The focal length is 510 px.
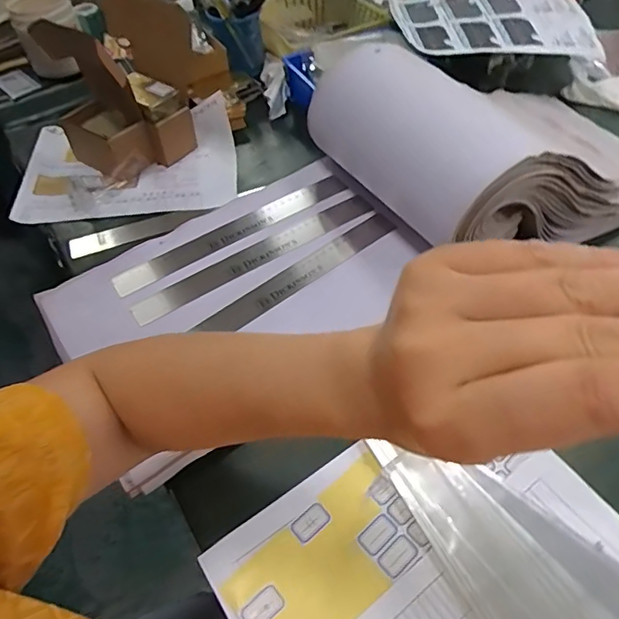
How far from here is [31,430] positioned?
0.266 metres

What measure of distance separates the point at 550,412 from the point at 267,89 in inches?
30.78

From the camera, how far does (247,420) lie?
0.884ft

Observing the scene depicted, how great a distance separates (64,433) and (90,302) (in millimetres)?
292

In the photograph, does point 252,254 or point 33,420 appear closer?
point 33,420

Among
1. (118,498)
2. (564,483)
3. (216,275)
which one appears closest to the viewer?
(564,483)

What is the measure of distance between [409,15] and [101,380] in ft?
2.469

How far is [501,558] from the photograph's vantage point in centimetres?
38.5

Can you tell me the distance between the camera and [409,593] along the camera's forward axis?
38.5cm

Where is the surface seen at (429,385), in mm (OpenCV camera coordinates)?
(34, 22, 144)

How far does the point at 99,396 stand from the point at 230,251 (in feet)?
0.963

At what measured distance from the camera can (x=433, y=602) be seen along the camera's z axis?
38.0 centimetres

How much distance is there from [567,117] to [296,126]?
385 millimetres

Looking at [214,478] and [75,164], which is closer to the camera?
[214,478]

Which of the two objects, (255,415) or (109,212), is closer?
(255,415)

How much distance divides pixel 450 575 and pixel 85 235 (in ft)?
1.817

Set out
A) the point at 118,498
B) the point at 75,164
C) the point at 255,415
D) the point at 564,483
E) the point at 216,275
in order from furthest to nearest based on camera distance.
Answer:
1. the point at 118,498
2. the point at 75,164
3. the point at 216,275
4. the point at 564,483
5. the point at 255,415

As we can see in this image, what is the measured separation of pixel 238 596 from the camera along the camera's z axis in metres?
0.388

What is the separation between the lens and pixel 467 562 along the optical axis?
38.8cm

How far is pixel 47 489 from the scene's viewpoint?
0.874 ft

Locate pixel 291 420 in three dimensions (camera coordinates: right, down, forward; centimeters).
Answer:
(-0.9, 5.4, 24.7)

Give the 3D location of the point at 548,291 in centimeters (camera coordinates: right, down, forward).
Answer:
(6.9, -0.5, 14.7)

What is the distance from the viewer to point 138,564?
3.753 ft
